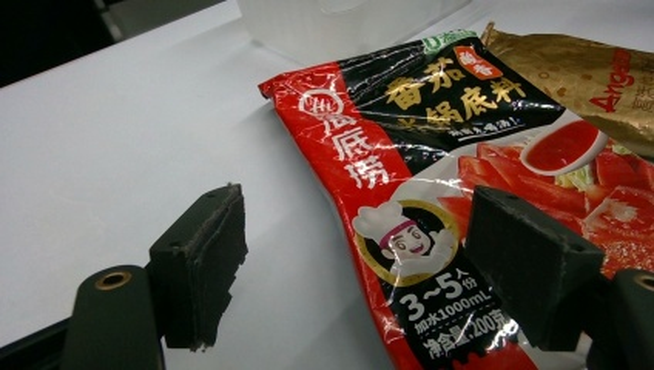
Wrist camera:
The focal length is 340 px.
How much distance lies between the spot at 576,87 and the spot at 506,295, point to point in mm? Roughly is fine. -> About 170 mm apart.
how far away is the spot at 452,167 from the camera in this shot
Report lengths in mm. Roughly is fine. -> Roughly 151 mm from the viewpoint.
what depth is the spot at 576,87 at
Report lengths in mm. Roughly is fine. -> Its depth is about 193 mm.
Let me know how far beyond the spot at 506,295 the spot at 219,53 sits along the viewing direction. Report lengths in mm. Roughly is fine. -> I'd say 228 mm.
